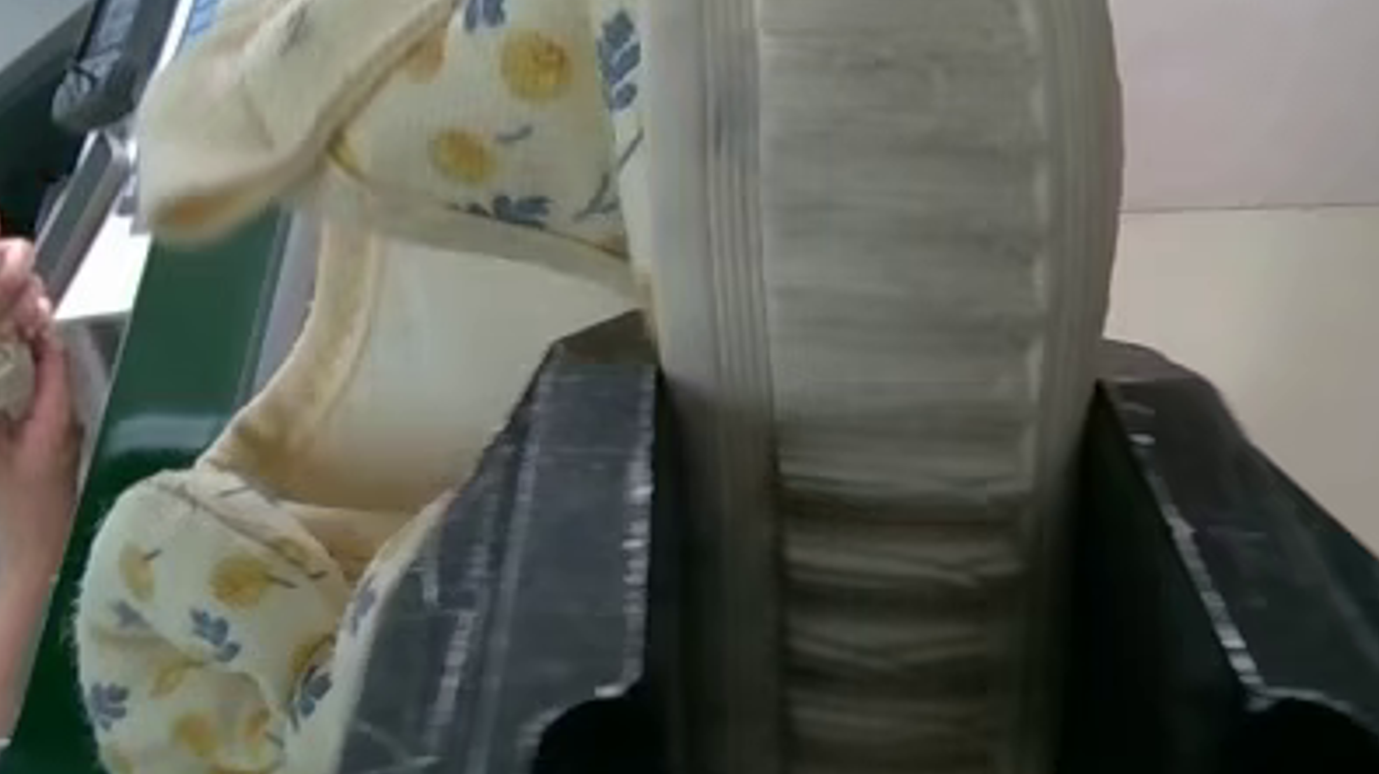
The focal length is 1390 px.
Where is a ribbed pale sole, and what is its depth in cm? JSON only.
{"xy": [883, 99], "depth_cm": 7.5}
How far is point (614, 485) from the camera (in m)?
0.069
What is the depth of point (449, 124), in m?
0.110
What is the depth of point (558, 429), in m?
0.075
